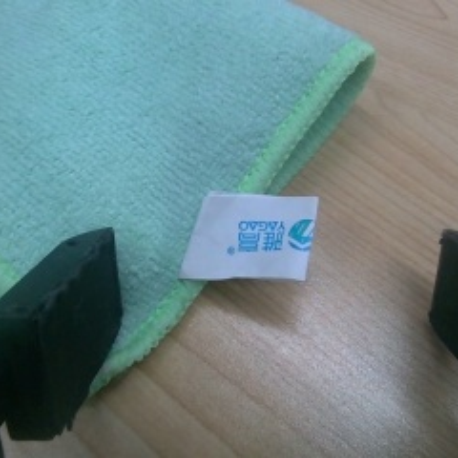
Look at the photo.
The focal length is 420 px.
Distance of the white tag from the lens? Answer in millimetres. Roughly is fine. Format: JSON

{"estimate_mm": 89}

the white tag, width
Answer in millimetres. Roughly is fine. Format: JSON

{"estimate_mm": 18}

How long is the white tag, as best you can tell? Answer in millimetres. Roughly is fine. Format: JSON

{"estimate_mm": 26}

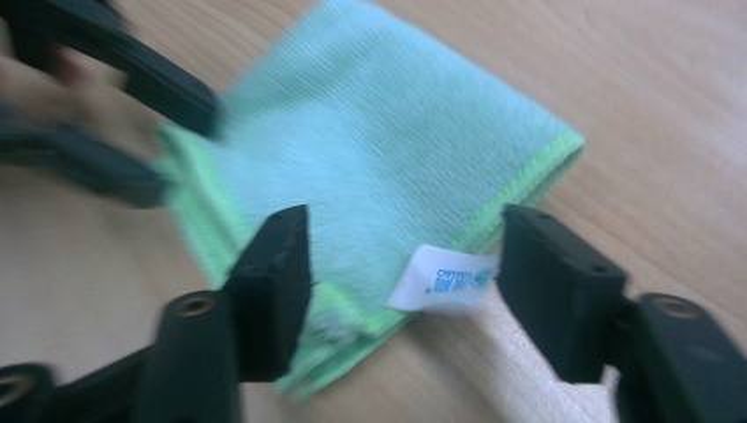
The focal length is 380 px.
Distance of the white tag from the lens? Answer in millimetres. Roughly is fine. Format: JSON

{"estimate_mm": 111}

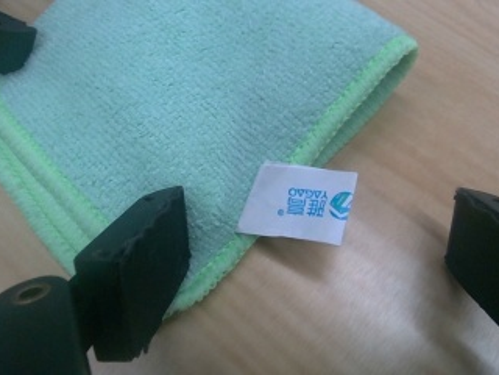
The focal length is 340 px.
Distance of the white tag from the lens? Answer in millimetres. Roughly is fine. Format: JSON

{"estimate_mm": 88}

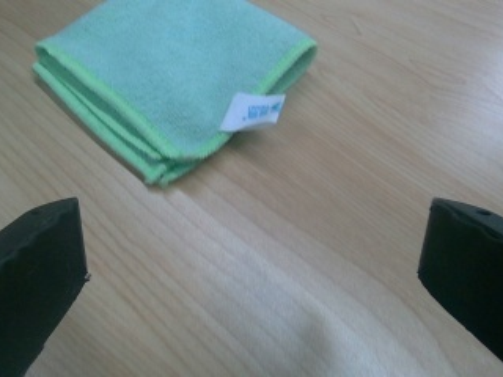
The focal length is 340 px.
Distance of the white tag from the lens? Answer in millimetres. Roughly is fine. Format: JSON

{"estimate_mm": 177}

